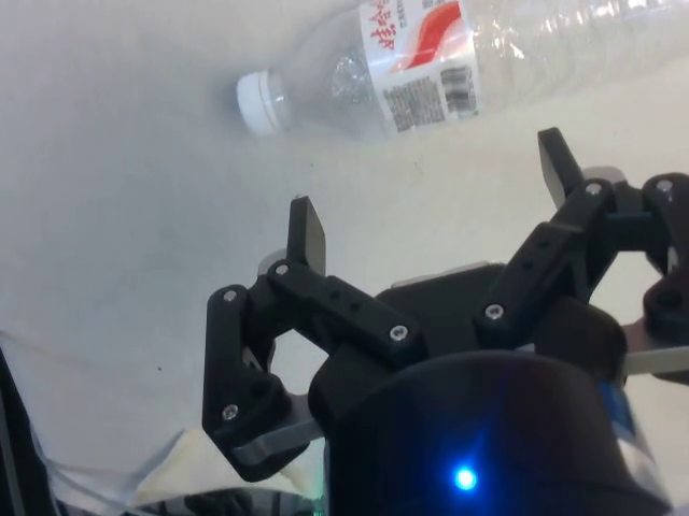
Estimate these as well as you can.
Question: If the image is given a quarter turn clockwise, would the bottle at 393,67 end up below or above the cap at 256,108?
1) above 2) below
Answer: 2) below

Question: Suppose the cap at 256,108 is rotated so it points at the bottle at 393,67. Does it then point right or left in the camera's view?
1) right 2) left
Answer: 1) right

